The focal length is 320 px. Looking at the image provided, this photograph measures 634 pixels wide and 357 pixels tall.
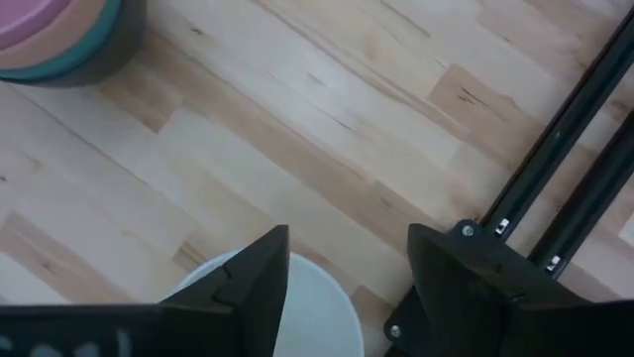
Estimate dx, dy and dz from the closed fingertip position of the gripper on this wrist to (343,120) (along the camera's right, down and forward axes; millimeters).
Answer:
(13, -75, 195)

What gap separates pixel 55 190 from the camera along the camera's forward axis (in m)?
0.305

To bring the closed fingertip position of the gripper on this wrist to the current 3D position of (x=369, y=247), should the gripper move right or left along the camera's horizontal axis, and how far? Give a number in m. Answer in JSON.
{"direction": "right", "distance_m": 0.037}

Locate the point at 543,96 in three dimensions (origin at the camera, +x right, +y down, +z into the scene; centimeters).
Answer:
(21.4, -7.9, 30.3)

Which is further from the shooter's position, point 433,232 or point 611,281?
point 611,281

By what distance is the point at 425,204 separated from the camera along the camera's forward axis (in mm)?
303

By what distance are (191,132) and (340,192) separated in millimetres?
152

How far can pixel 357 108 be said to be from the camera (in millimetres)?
304

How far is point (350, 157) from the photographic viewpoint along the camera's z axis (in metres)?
0.304

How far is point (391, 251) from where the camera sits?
30.2 centimetres

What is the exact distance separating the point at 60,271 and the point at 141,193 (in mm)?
107

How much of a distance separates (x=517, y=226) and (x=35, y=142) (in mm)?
465

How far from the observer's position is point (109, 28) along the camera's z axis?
215 mm

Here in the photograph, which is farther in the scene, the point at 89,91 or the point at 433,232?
the point at 89,91

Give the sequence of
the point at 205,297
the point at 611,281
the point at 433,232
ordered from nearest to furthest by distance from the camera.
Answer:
the point at 205,297, the point at 433,232, the point at 611,281

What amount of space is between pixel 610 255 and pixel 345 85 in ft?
0.961

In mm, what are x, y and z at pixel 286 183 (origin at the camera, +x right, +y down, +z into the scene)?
(-30, 4, 304)

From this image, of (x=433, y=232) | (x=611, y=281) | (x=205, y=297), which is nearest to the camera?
(x=205, y=297)

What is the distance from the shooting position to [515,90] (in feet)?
0.995

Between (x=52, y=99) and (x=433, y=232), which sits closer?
(x=433, y=232)

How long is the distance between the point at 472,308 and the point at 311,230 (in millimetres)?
236

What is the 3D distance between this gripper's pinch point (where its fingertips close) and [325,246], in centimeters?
19.9

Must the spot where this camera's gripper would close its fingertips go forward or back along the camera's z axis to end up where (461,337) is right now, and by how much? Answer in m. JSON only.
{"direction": "back", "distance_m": 0.032}

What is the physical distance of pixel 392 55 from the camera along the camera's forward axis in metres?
0.305

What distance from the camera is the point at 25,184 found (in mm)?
305

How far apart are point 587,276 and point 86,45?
0.446m

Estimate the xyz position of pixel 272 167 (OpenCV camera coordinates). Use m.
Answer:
(-0.043, -0.012, 0.304)
